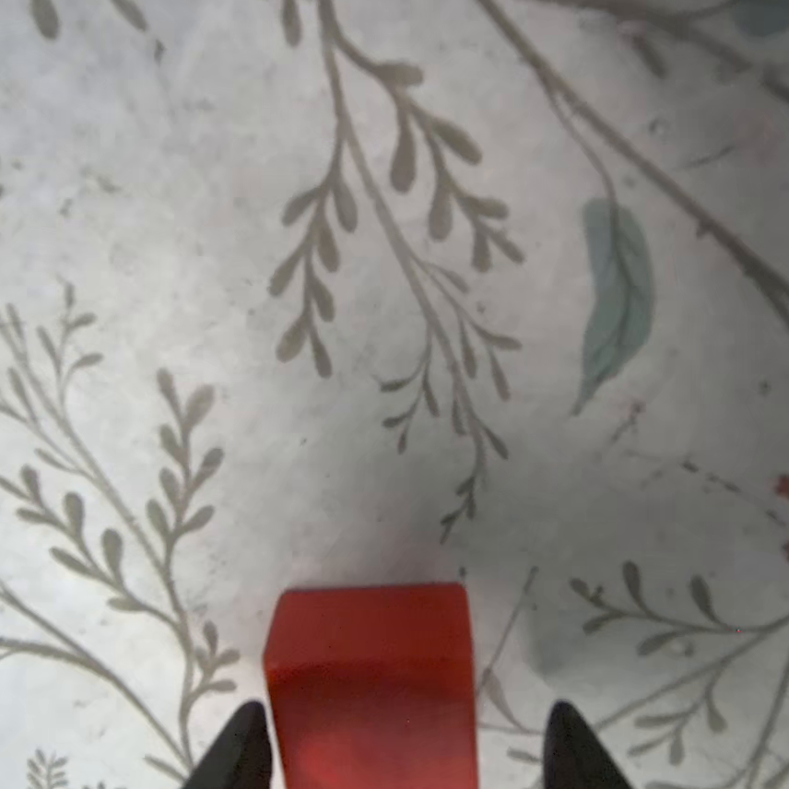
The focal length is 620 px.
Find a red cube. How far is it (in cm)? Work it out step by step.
Pixel: (369, 666)
Edges: (272, 708), (473, 700)
Apparent size = sqrt((473 - 272)^2 + (708 - 700)^2) = 201 px
Real size ≈ 2.9 cm
Depth = focal length * real size / apparent size = 620 * 2.9 / 201 = 8.9 cm
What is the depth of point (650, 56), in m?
0.074
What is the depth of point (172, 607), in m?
0.102
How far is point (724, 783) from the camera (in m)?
0.111
